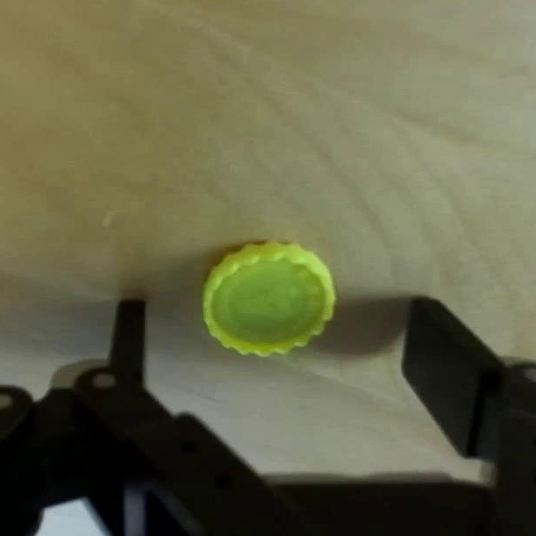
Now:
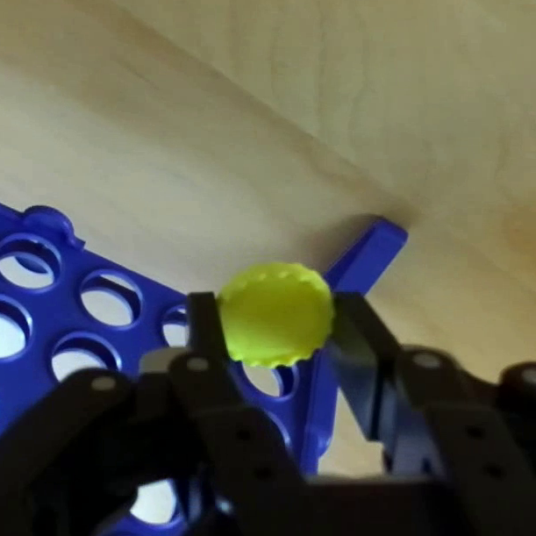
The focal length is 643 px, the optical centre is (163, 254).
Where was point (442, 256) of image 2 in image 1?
out of view
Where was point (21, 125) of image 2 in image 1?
hidden
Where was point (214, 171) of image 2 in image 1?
hidden
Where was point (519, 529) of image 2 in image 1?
on the gripper
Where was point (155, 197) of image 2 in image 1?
hidden
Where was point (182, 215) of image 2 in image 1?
hidden
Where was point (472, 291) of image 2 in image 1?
out of view
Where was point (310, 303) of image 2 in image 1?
moved
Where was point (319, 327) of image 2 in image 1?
moved
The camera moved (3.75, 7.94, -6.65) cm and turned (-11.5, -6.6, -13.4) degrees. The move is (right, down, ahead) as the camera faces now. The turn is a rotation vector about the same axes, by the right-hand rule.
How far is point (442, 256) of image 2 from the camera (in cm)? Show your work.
Match in image 1: out of view, so can't triangulate
Depth ≈ 28.8 cm
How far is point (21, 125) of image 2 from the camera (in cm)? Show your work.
Match in image 1: hidden, so can't triangulate
Depth ≈ 28.6 cm
